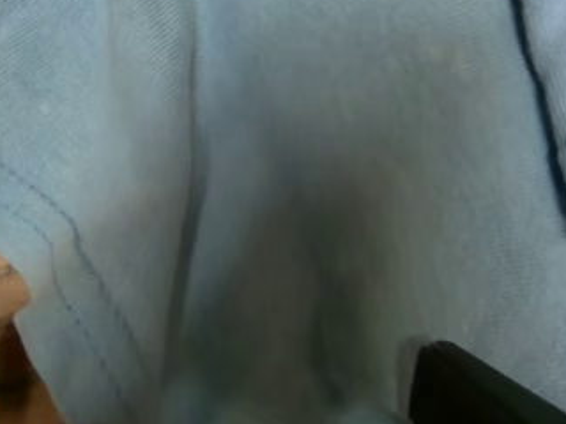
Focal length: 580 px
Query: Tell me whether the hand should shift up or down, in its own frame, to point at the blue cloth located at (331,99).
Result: up
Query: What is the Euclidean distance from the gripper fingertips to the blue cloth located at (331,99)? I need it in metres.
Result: 0.056 m
